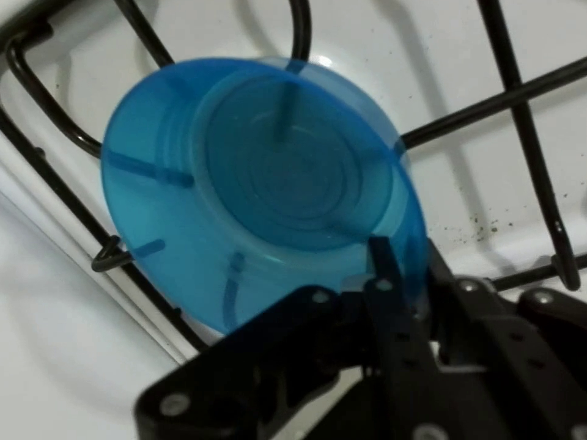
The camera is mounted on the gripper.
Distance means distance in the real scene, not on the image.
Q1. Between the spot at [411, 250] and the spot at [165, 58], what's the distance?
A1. Approximately 0.119 m.

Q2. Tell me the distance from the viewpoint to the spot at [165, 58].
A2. Approximately 0.177 m.

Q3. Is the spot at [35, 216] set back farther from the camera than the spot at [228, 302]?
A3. Yes.

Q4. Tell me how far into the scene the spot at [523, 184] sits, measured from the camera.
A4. Approximately 0.233 m.

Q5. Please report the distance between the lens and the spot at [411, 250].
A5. Approximately 0.152 m.

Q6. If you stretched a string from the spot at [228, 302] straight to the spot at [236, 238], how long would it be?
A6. Approximately 0.031 m.

